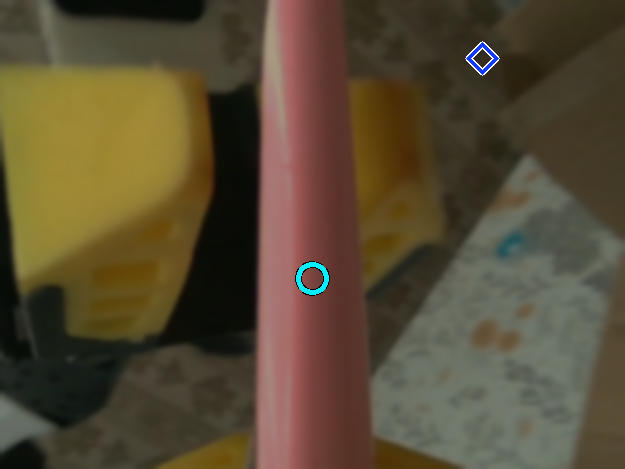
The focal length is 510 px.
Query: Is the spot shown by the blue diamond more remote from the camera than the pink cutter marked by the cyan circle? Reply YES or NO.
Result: YES
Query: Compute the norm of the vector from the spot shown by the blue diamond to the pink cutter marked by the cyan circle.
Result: 832 mm
